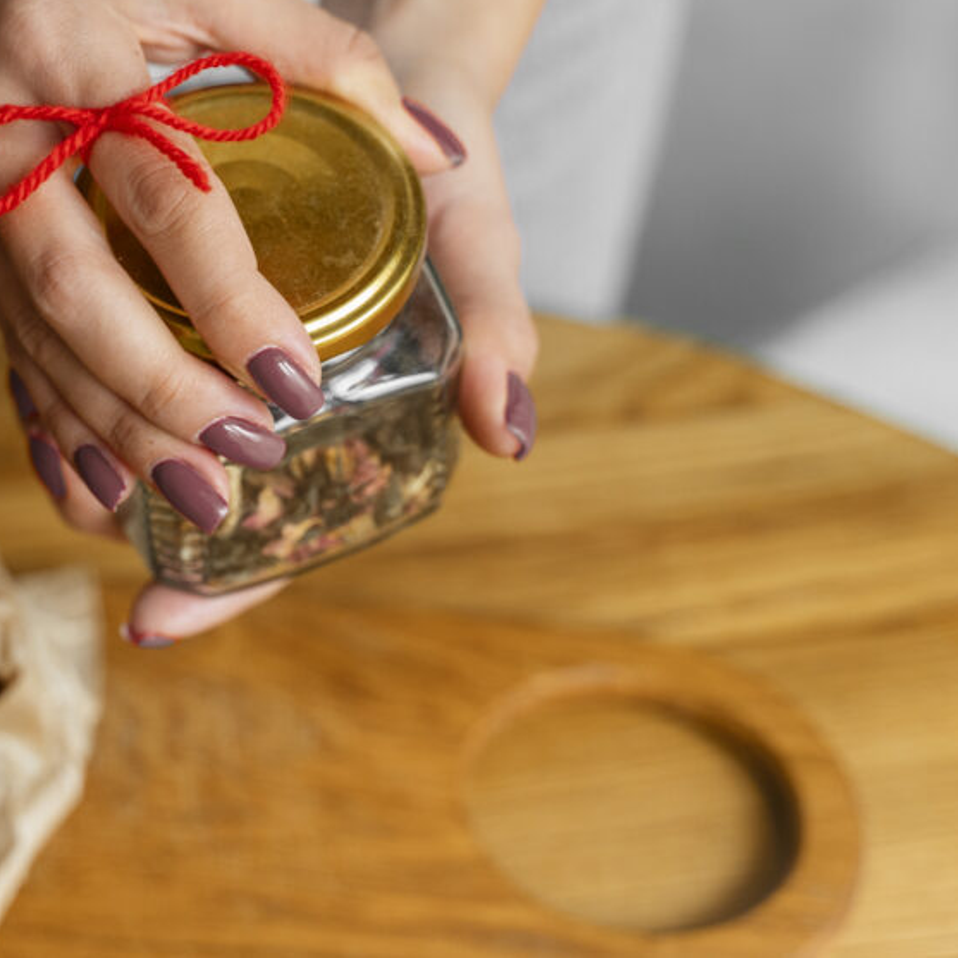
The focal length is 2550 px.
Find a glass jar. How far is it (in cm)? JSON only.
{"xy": [353, 324], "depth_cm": 47.5}
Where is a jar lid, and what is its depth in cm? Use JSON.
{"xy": [301, 215], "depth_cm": 49.0}
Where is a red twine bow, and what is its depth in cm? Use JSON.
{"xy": [104, 124], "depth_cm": 49.2}
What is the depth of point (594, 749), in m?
0.61
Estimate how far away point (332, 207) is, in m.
0.49
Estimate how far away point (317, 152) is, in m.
0.50
